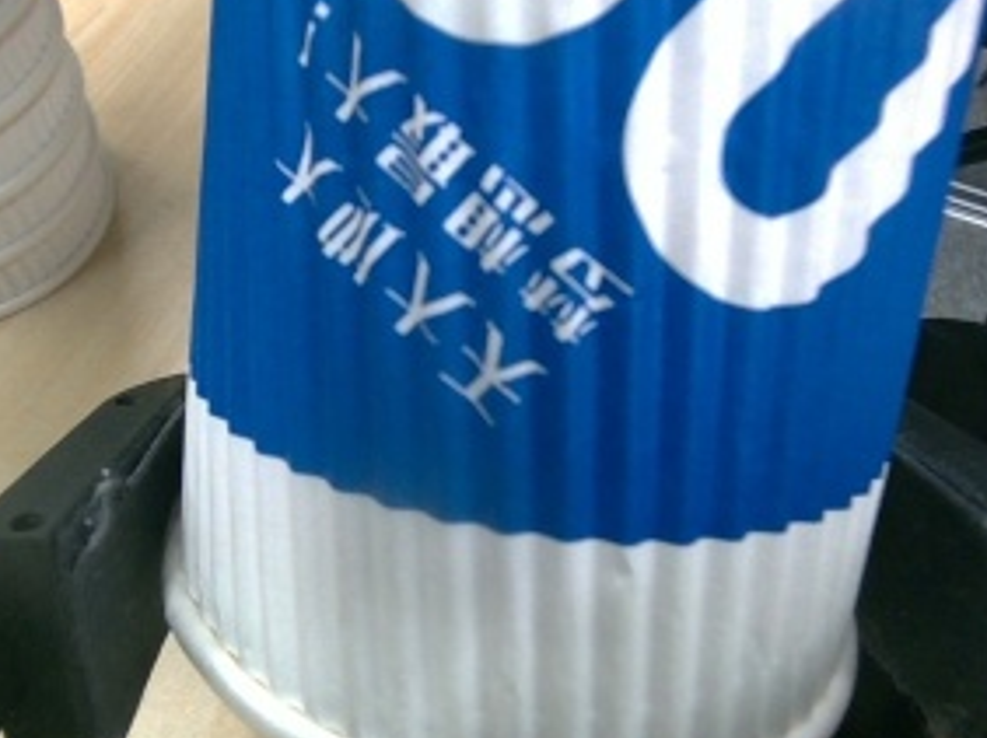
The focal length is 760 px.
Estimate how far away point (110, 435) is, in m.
0.079
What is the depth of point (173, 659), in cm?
13.8
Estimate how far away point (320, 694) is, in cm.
6.2
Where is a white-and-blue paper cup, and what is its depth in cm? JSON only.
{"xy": [579, 162], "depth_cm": 4.7}
